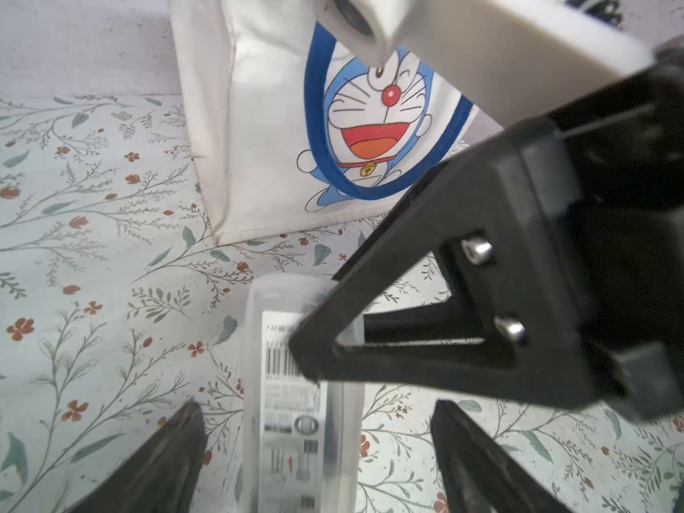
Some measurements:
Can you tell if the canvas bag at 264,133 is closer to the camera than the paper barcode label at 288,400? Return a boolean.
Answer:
False
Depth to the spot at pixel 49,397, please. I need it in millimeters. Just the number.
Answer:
189
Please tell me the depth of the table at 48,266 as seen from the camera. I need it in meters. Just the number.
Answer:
0.238
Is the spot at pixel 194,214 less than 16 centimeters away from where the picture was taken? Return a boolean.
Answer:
False
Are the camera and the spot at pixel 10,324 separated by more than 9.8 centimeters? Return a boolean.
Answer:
True
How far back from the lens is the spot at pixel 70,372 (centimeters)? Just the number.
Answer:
20.1
